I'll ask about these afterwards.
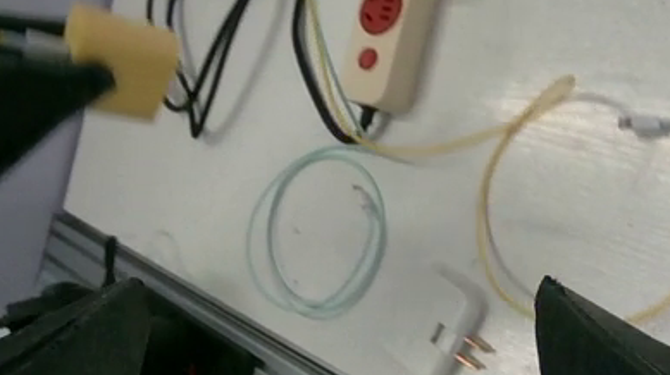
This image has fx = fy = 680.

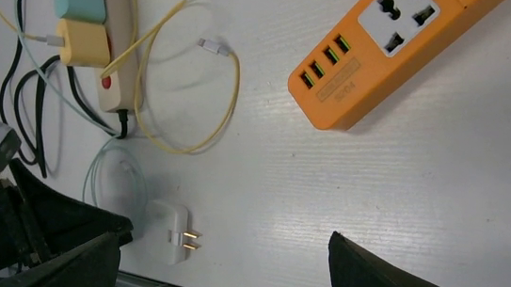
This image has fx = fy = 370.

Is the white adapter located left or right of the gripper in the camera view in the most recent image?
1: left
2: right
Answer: 1
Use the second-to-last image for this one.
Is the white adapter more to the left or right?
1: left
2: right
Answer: 2
